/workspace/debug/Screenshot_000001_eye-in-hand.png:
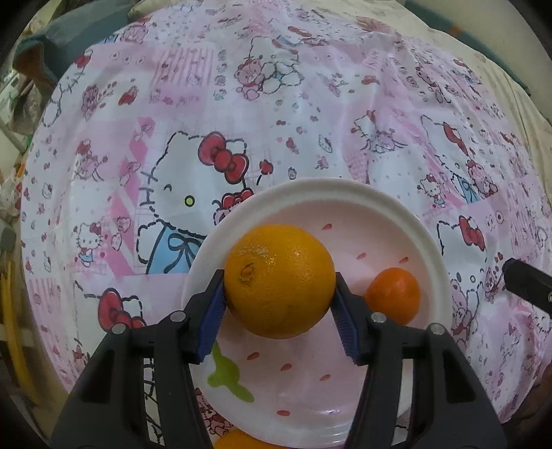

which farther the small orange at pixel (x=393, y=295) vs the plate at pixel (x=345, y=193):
the plate
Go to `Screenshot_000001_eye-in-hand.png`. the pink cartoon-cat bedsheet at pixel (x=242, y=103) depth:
20.2 centimetres
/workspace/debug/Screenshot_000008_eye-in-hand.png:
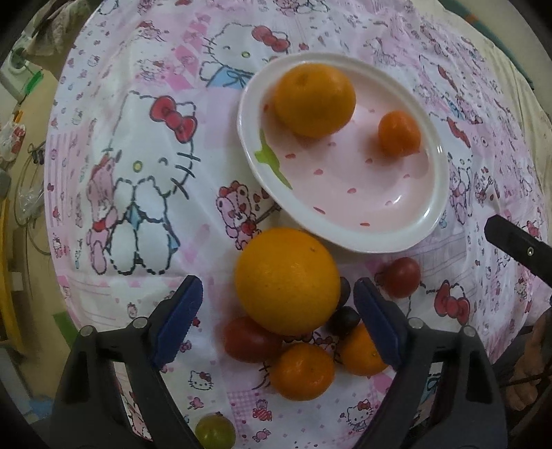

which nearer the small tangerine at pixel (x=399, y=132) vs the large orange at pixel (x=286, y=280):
the large orange
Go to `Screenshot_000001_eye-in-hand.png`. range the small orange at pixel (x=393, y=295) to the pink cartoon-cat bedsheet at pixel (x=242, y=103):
22.5 centimetres
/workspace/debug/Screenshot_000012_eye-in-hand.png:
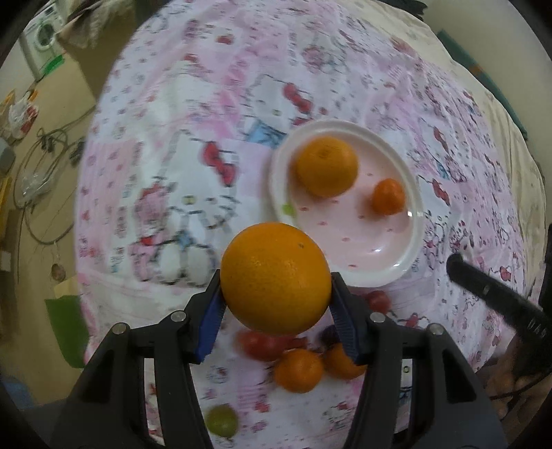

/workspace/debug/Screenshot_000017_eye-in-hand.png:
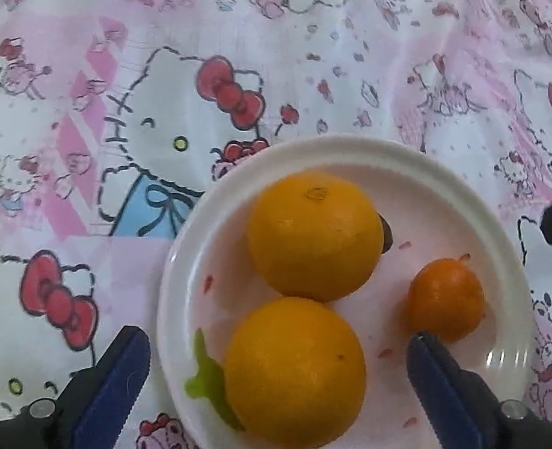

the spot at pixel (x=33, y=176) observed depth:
16.3 centimetres
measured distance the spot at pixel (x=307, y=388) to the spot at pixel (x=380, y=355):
7.4 centimetres
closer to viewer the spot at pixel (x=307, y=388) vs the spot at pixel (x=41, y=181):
the spot at pixel (x=307, y=388)
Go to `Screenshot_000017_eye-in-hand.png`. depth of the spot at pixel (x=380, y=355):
18.2 centimetres
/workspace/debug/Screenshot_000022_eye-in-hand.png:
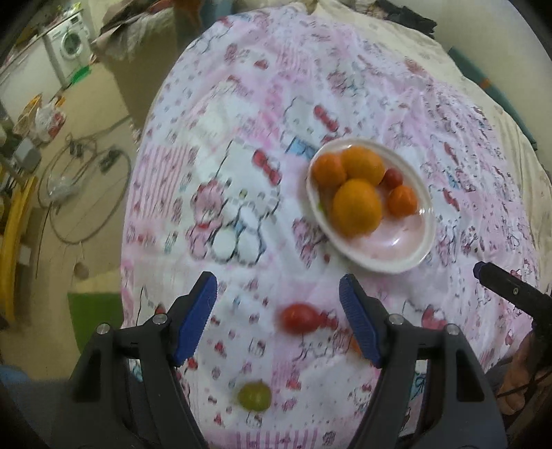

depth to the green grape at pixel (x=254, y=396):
13.6 centimetres
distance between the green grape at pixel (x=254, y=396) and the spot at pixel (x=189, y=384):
6.3 centimetres
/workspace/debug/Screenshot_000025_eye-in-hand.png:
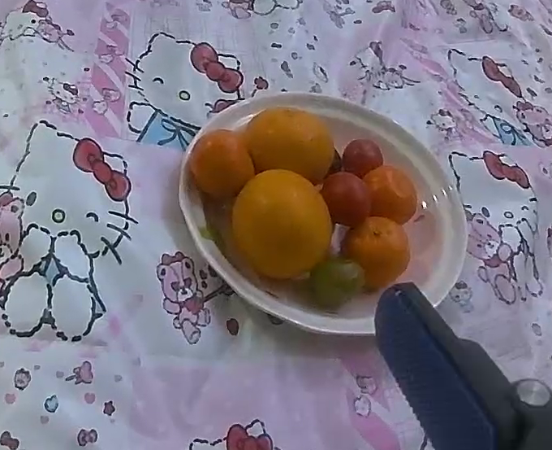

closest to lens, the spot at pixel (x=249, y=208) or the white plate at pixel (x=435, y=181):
the spot at pixel (x=249, y=208)
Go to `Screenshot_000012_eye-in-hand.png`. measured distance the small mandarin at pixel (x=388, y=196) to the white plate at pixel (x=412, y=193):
6.0 centimetres
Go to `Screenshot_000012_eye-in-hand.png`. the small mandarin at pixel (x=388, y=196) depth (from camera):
21.3 centimetres
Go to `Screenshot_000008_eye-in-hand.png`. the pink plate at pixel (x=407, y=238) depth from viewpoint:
13.7 centimetres
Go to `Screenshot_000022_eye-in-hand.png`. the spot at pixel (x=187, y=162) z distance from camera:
23.4 centimetres
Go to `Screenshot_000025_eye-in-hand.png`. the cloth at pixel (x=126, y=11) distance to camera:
40.2 centimetres
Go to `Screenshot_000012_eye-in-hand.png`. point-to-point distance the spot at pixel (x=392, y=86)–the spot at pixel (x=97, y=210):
51.6 centimetres
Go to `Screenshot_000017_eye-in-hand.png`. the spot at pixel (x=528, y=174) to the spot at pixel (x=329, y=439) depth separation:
10.2 centimetres
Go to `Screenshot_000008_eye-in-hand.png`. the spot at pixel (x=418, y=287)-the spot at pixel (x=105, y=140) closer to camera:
the spot at pixel (x=105, y=140)
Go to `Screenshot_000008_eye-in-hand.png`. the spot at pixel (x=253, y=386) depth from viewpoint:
11.7 centimetres
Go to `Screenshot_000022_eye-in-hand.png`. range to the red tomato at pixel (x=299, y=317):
17.9 centimetres
